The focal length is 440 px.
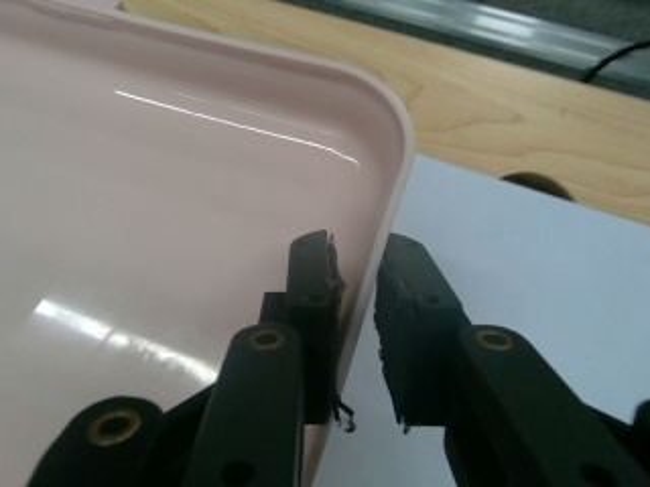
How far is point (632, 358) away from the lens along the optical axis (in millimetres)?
184

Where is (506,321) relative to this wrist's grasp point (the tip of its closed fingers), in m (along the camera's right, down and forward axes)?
(0.072, 0.027, 0.078)

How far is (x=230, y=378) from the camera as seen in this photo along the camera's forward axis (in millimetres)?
61

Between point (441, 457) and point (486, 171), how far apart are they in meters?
0.140

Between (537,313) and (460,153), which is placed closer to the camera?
(537,313)

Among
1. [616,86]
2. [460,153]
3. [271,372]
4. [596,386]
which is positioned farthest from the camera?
[616,86]

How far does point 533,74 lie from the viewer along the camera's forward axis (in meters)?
0.246

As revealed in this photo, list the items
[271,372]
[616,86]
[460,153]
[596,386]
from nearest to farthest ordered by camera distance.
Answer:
[271,372]
[596,386]
[460,153]
[616,86]

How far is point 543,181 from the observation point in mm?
227

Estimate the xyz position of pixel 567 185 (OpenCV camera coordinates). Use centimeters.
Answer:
(12.4, -3.0, 22.6)

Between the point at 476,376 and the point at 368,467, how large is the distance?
0.136 metres

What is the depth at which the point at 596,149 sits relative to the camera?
231 mm

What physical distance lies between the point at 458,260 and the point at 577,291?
5.2cm

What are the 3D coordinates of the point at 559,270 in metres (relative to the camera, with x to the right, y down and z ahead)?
(0.103, 0.012, 0.196)

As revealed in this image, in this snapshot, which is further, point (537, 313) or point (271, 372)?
point (537, 313)

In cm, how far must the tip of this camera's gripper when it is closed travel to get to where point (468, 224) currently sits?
11.0

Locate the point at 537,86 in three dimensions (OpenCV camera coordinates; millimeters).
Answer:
(117, -87, 244)

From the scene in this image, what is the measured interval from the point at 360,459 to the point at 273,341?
132mm

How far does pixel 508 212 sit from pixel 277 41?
164 millimetres

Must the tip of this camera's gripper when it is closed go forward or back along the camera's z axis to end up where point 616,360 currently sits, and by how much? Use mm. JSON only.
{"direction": "forward", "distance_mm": 72}

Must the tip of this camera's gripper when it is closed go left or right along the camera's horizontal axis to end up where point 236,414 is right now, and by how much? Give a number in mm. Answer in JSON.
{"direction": "left", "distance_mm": 18}

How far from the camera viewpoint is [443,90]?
245mm

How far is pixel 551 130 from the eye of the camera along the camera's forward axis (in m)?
0.235

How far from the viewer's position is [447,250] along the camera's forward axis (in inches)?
7.91

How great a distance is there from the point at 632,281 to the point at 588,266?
0.062 feet

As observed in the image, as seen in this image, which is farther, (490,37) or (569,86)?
(490,37)

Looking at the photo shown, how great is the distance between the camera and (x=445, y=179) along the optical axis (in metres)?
0.210
